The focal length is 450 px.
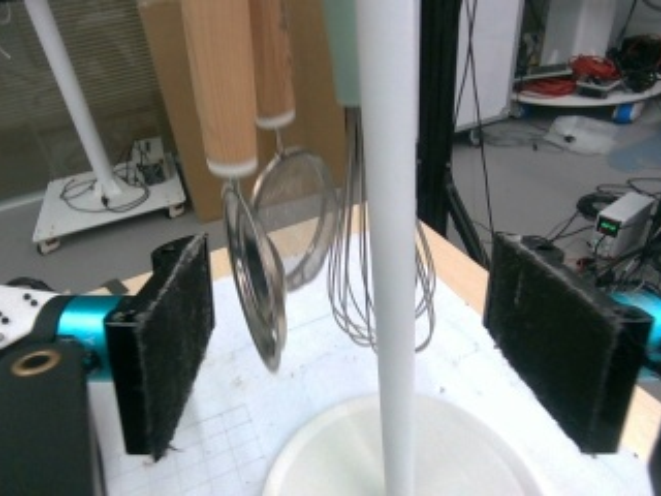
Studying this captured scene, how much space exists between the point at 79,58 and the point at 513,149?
218.2 cm

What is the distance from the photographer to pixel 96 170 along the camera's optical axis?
2.03m

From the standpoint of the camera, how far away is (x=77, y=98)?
182.0cm

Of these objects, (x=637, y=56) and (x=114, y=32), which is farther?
(x=637, y=56)

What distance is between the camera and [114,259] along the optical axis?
178.5 cm

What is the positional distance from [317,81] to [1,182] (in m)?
1.72

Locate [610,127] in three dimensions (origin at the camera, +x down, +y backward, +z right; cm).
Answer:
(-62.9, -241.1, 145.0)

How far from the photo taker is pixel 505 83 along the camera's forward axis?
2408 millimetres

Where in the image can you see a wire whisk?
[348,271]

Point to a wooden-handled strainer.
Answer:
[255,280]

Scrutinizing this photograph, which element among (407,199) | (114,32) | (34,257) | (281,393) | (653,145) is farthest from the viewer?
(653,145)

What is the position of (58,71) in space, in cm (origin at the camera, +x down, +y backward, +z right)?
(-71.6, -173.9, -110.1)

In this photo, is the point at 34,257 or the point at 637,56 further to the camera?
the point at 637,56

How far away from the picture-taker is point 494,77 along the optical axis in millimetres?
2363

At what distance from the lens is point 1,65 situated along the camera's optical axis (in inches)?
77.63

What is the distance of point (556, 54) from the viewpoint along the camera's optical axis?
8.805ft

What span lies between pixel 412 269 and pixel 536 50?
303.5 cm

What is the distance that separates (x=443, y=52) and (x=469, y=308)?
1.01 m

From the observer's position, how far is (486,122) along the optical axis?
251.1 cm

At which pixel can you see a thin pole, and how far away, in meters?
(387,257), 0.191 meters
